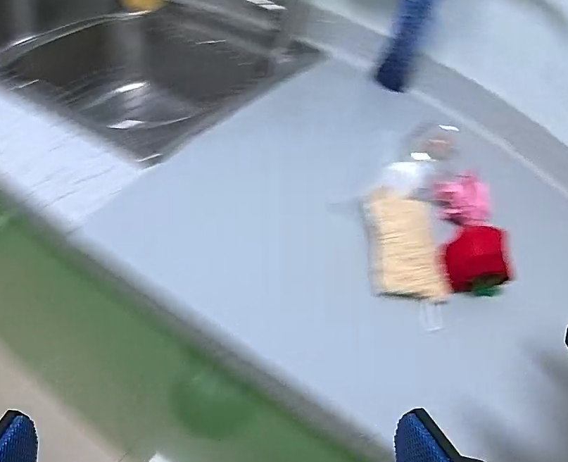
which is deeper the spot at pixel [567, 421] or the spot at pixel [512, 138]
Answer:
The spot at pixel [512, 138].
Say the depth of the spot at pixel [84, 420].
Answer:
35.7 in.
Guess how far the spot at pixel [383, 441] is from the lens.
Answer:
9.7 in.
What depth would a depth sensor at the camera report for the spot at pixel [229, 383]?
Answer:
12.1 in.
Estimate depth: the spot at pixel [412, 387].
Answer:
11.0 in.
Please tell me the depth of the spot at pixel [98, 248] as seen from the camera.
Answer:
11.4 in.
